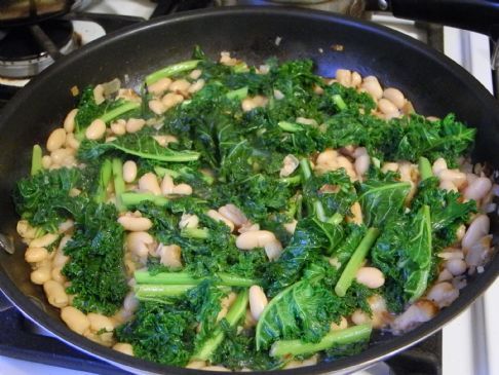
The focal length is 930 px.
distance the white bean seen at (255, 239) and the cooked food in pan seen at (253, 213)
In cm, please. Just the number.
2.4
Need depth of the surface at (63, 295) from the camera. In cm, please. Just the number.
45.5
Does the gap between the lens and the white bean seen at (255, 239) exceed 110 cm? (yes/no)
No.
